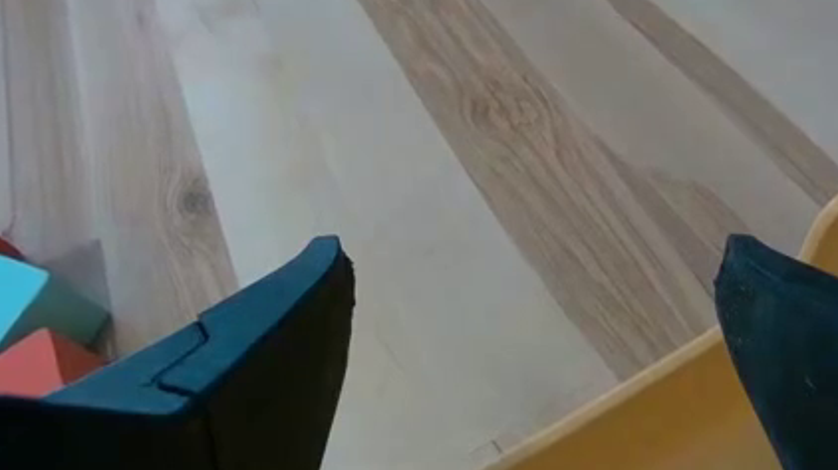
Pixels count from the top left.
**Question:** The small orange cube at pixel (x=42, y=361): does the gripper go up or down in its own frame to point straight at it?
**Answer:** To aim directly at the small orange cube at pixel (x=42, y=361), the end effector must shift, in its own frame, down.

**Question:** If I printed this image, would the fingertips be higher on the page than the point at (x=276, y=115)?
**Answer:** No.

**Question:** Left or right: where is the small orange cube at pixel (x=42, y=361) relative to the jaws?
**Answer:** Easy: left.

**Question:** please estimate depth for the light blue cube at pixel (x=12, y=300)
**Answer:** The light blue cube at pixel (x=12, y=300) sits about 192 millimetres away.

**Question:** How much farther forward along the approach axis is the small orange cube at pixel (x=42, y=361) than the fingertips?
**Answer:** Approx. 51 millimetres.

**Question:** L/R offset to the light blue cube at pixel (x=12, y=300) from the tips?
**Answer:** Around 150 millimetres to the left.

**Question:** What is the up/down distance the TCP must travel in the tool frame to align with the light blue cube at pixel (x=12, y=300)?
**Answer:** About 51 millimetres down.

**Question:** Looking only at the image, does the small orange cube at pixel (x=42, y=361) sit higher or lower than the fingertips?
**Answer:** In the image, the small orange cube at pixel (x=42, y=361) appears lower than the fingertips.

